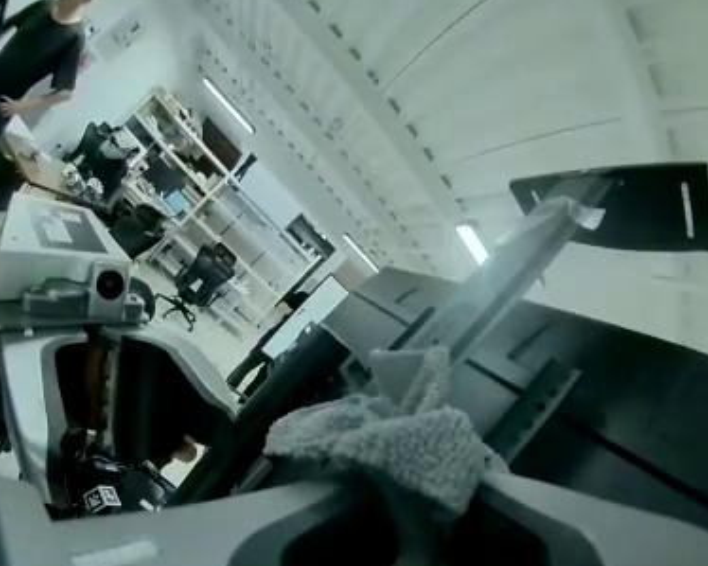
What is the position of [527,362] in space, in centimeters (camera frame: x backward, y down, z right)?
(-24.8, 8.0, 17.5)

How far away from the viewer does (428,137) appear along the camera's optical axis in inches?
82.61

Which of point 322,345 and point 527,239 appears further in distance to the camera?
point 322,345

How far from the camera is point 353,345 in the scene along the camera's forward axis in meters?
0.53

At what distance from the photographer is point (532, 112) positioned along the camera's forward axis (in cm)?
122.5

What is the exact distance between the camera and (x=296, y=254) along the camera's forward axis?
16.859ft

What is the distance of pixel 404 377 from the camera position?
10.1 cm

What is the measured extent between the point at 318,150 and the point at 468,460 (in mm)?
3902

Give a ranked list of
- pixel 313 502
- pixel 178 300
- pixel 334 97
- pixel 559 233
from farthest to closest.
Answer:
pixel 178 300, pixel 334 97, pixel 559 233, pixel 313 502

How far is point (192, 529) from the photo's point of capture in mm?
48

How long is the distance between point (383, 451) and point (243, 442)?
275 mm

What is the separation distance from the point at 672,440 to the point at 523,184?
1.158 ft

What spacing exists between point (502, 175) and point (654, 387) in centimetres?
197.4

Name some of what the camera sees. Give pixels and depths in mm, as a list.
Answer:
- crumpled grey terry cloth (389,440): 72 mm

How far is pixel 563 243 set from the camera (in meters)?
0.20

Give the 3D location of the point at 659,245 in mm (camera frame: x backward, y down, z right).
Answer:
(-209, -57, 337)

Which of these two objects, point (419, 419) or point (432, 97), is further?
point (432, 97)

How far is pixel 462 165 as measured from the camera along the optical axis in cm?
202.4
